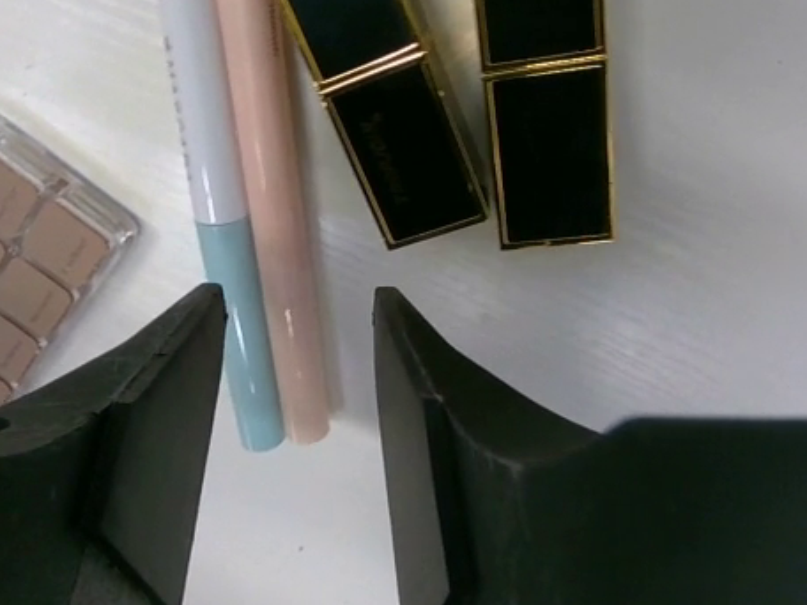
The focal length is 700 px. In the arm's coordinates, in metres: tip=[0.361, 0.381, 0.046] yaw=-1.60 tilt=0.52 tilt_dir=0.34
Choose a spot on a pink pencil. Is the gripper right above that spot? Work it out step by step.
Pink pencil: at (273, 181)
Where the gripper would land: (322, 248)
Gap right in the image ≈ -0.011 m
Gap up in the image ≈ 0.019 m
Image right, in the arm's axes = (cos(yaw), sin(yaw)) = (cos(-1.60), sin(-1.60)) = (-0.029, -1.000)
Image up, in the arm's axes = (-sin(yaw), cos(yaw)) = (1.000, -0.029)
Move = gap right × image right + gap up × image up = -0.011 × (-0.029, -1.000) + 0.019 × (1.000, -0.029) = (0.019, 0.010) m
Target = tip + move = (0.361, 0.381) + (0.019, 0.010) = (0.380, 0.391) m
Length of the move = √(0.019² + 0.010²) = 0.021 m
Lined up (within 0.02 m)? 0.021 ≥ 0.02, so no
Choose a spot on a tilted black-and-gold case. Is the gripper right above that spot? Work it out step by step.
Tilted black-and-gold case: at (361, 50)
Where the gripper would land: (322, 248)
Gap right in the image ≈ 0.011 m
Gap up in the image ≈ 0.052 m
Image right, in the arm's axes = (cos(yaw), sin(yaw)) = (cos(-1.60), sin(-1.60)) = (-0.029, -1.000)
Image up, in the arm's axes = (-sin(yaw), cos(yaw)) = (1.000, -0.029)
Move = gap right × image right + gap up × image up = 0.011 × (-0.029, -1.000) + 0.052 × (1.000, -0.029) = (0.052, -0.013) m
Target = tip + move = (0.361, 0.381) + (0.052, -0.013) = (0.413, 0.368) m
Length of the move = √(0.052² + (-0.013)²) = 0.054 m
Lined up (within 0.02 m)? 0.054 ≥ 0.02, so no
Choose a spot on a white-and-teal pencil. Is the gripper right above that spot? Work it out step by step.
White-and-teal pencil: at (206, 128)
Where the gripper would land: (322, 248)
Gap right in the image ≈ -0.027 m
Gap up in the image ≈ 0.030 m
Image right, in the arm's axes = (cos(yaw), sin(yaw)) = (cos(-1.60), sin(-1.60)) = (-0.029, -1.000)
Image up, in the arm's axes = (-sin(yaw), cos(yaw)) = (1.000, -0.029)
Move = gap right × image right + gap up × image up = -0.027 × (-0.029, -1.000) + 0.030 × (1.000, -0.029) = (0.031, 0.026) m
Target = tip + move = (0.361, 0.381) + (0.031, 0.026) = (0.392, 0.407) m
Length of the move = √(0.031² + 0.026²) = 0.040 m
Lined up (within 0.02 m)? 0.040 ≥ 0.02, so no
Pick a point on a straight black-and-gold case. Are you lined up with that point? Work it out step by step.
Straight black-and-gold case: at (537, 39)
Where the gripper would land: (322, 248)
Gap right in the image ≈ 0.043 m
Gap up in the image ≈ 0.055 m
Image right, in the arm's axes = (cos(yaw), sin(yaw)) = (cos(-1.60), sin(-1.60)) = (-0.029, -1.000)
Image up, in the arm's axes = (-sin(yaw), cos(yaw)) = (1.000, -0.029)
Move = gap right × image right + gap up × image up = 0.043 × (-0.029, -1.000) + 0.055 × (1.000, -0.029) = (0.054, -0.045) m
Target = tip + move = (0.361, 0.381) + (0.054, -0.045) = (0.415, 0.336) m
Length of the move = √(0.054² + (-0.045)²) = 0.070 m
Lined up (within 0.02 m)? 0.070 ≥ 0.02, so no
